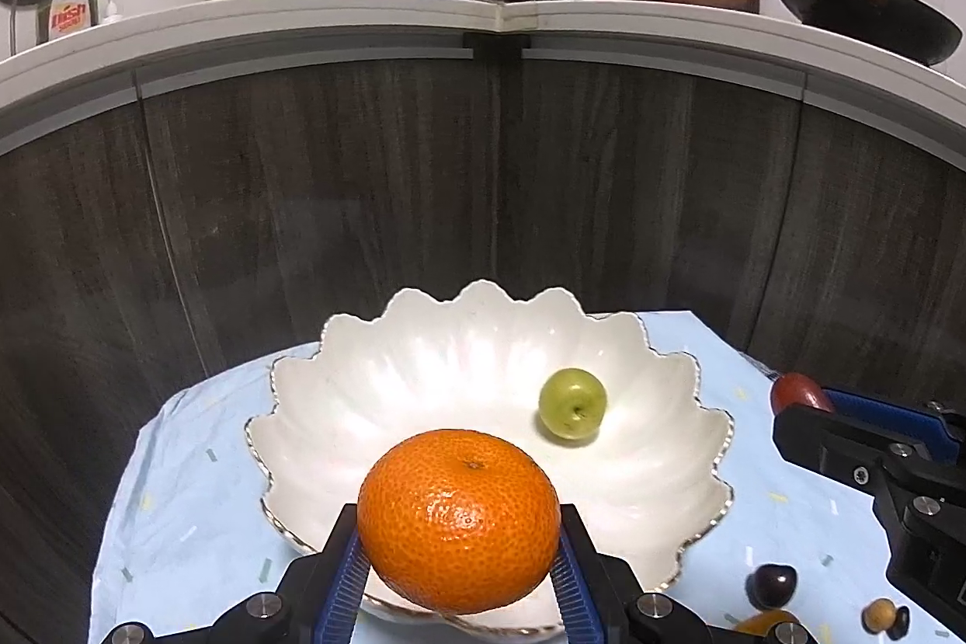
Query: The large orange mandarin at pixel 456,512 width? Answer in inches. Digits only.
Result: 1.7
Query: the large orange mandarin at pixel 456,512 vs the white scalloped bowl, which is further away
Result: white scalloped bowl
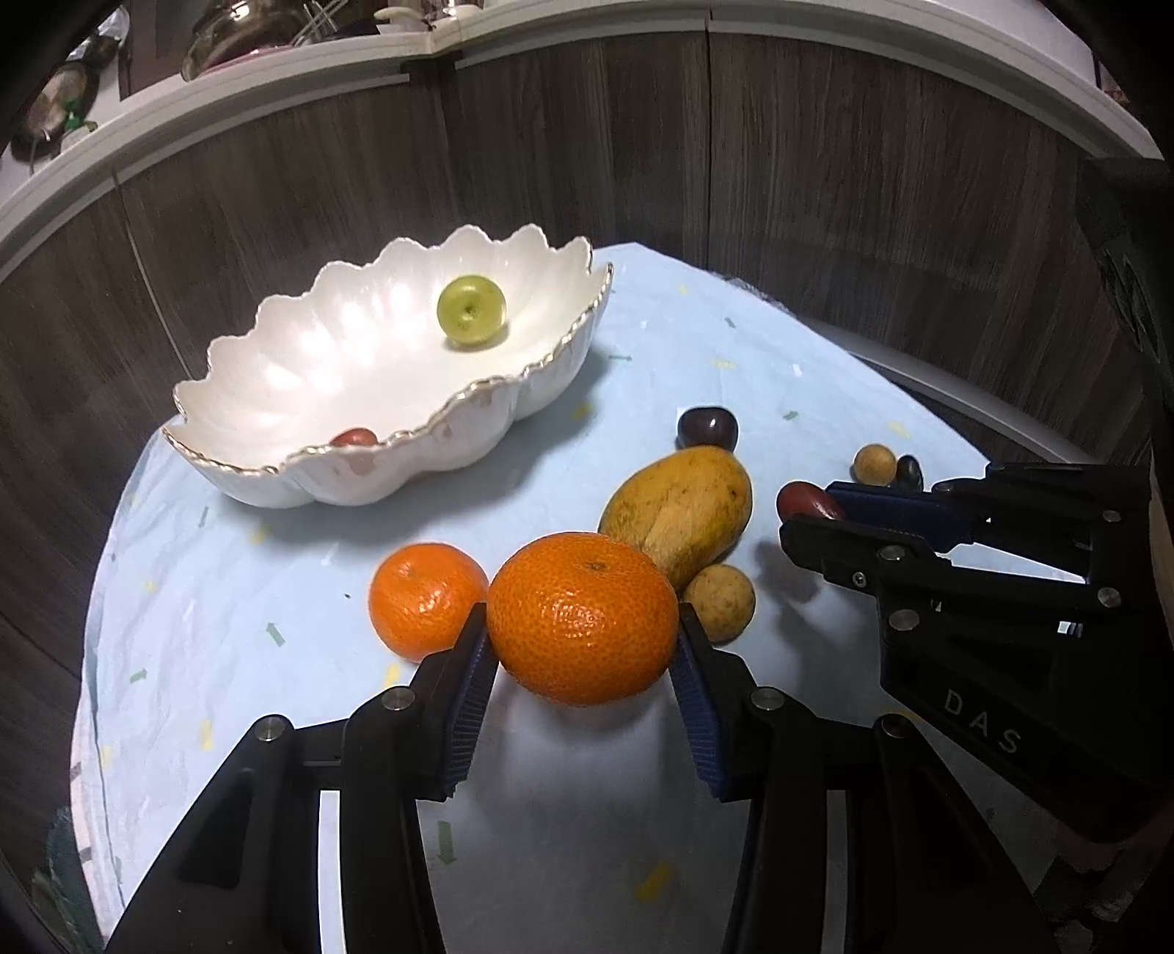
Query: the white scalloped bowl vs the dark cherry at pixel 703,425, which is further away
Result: white scalloped bowl
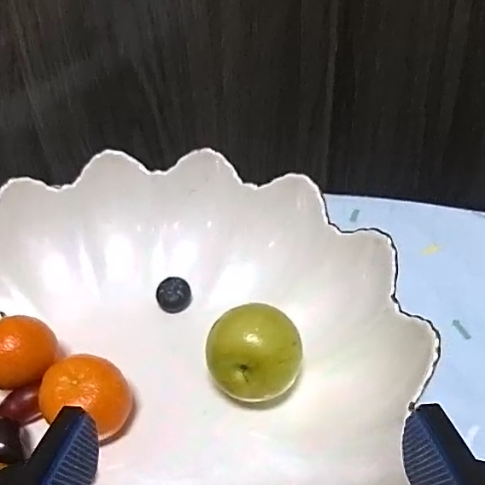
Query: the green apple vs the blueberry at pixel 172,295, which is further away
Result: blueberry
